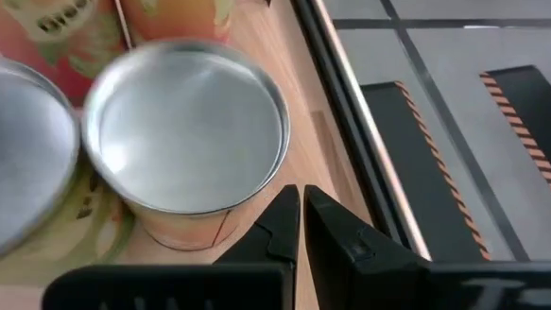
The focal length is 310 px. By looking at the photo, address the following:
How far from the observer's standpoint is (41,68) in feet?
0.51

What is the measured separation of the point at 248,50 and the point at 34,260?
21.0 cm

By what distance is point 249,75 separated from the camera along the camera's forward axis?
0.12 m

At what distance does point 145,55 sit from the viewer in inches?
4.61

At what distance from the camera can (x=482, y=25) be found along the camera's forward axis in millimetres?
1928

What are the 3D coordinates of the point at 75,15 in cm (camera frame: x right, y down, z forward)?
(-9.3, -6.5, 14.1)

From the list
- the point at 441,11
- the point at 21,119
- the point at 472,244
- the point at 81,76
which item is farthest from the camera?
the point at 441,11

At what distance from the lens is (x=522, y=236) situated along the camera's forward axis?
1.29 meters

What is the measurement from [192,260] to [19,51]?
138 millimetres

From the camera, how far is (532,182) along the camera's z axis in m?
1.44

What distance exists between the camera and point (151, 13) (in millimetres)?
154

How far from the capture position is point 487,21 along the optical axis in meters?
1.96

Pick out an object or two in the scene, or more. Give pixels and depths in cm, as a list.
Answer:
- silver-topped can (187, 131): 10.9 cm

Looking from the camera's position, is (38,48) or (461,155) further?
(461,155)

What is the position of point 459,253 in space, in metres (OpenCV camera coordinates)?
(0.714, 0.383, 1.186)

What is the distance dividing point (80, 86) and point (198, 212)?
0.434ft

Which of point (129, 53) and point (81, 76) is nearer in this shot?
point (129, 53)

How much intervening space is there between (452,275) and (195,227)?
0.10 metres
